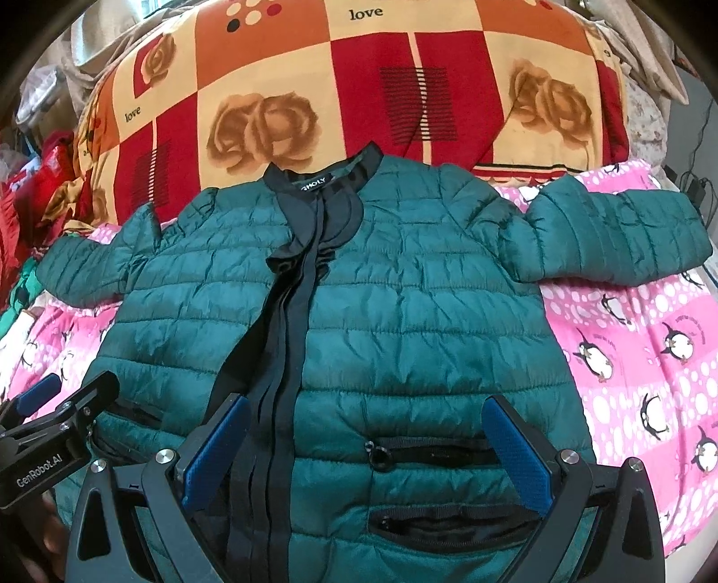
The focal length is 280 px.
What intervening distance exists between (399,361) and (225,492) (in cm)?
14.1

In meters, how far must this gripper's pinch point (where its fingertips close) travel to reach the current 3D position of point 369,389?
0.038

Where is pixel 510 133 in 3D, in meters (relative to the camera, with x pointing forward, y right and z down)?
(0.325, 0.242, -0.298)

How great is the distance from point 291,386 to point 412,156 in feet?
1.188

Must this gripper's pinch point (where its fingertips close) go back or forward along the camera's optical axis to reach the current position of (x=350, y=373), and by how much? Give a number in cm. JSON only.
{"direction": "forward", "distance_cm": 4.5}

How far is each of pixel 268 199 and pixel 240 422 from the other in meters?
0.331

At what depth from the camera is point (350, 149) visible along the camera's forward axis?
0.359 metres

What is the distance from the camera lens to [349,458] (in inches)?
5.59

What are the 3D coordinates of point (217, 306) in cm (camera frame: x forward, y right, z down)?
(21.9, -12.7, -0.9)

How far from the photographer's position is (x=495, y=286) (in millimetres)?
223

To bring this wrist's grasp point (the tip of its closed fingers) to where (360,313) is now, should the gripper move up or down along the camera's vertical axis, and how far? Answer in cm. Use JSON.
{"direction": "up", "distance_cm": 4.0}

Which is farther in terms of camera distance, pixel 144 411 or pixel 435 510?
pixel 144 411

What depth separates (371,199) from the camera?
1.073ft

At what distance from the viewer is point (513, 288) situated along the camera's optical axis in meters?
0.220

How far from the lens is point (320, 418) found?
156 mm

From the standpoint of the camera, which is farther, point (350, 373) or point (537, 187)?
point (537, 187)

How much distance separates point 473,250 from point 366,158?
208 millimetres

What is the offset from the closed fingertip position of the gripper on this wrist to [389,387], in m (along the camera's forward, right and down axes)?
(0.036, 0.016, 0.007)

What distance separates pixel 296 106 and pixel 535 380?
470 millimetres

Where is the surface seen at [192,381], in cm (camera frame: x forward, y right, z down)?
(17.3, -12.6, 4.8)

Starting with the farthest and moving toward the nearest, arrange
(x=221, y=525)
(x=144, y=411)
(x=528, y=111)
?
1. (x=528, y=111)
2. (x=144, y=411)
3. (x=221, y=525)

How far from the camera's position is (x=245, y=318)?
21.0 centimetres

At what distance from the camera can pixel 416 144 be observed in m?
0.350

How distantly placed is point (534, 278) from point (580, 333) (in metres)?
0.081

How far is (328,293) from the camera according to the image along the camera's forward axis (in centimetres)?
22.1

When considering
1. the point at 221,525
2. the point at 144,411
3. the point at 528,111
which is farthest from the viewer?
the point at 528,111

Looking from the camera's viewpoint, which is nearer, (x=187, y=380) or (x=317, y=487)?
(x=317, y=487)
